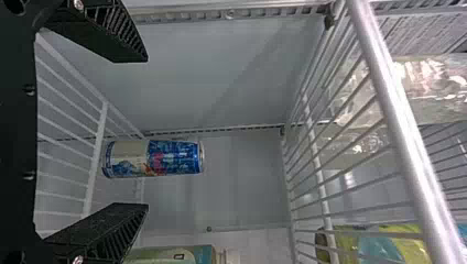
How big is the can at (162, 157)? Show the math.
Actual span ≈ 13.1 cm
Opposite edges: (102, 160), (202, 156)
Span in the image = √((202 − 102)² + (160 − 156)²) = 100 px
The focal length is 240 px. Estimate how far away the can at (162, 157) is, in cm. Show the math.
Distance from the camera = focal length × actual span ÷ span in the image = 240 × 13.1 ÷ 100 = 31.4 cm
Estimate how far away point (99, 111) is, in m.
0.327
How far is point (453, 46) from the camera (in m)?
0.290
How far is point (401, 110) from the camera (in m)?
0.136
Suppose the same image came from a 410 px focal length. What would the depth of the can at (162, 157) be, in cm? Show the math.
Distance from the camera = focal length × actual span ÷ span in the image = 410 × 13.1 ÷ 100 = 53.7 cm
